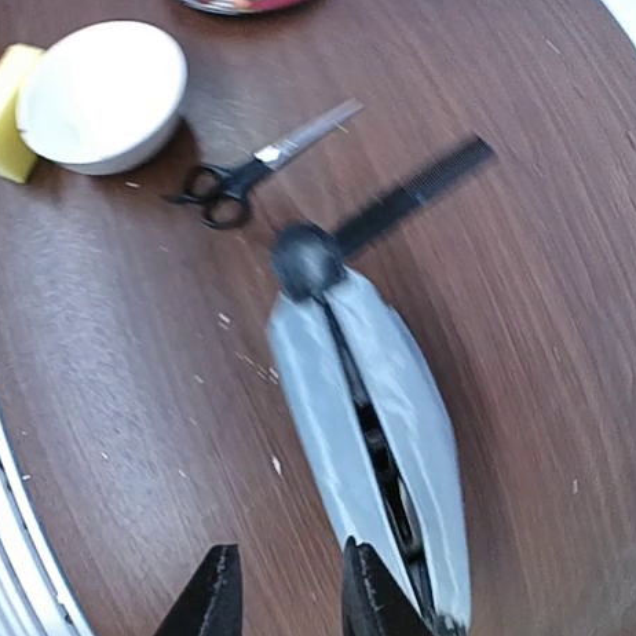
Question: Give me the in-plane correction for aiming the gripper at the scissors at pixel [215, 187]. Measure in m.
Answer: Move 0.052 metres left and 0.041 metres up.

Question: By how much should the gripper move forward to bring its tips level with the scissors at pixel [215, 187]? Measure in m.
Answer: Close to 0.269 metres.

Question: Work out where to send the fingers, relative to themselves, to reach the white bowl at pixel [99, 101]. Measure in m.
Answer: Move 0.144 metres left, 0.111 metres up and 0.289 metres forward.

